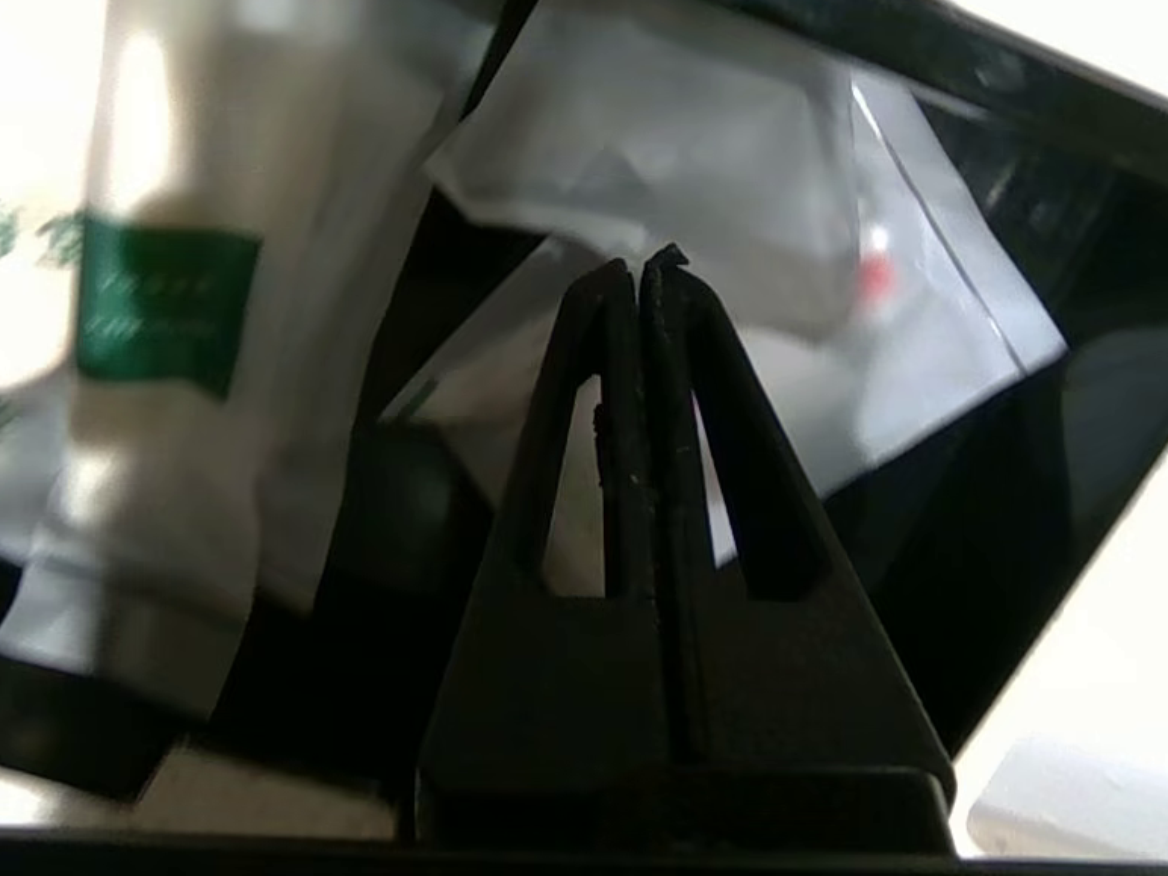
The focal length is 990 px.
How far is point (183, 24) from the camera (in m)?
0.134
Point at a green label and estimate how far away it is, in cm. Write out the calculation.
Location: (165, 306)
Endpoints: (79, 293), (244, 317)
Span in pixels = sqrt((244 - 79)^2 + (317 - 293)^2) = 167 px
Real span: about 2.4 cm
Depth = focal length * real span / span in pixels = 990 * 2.4 / 167 = 14.2 cm
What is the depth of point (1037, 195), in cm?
16.3
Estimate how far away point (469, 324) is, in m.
0.162
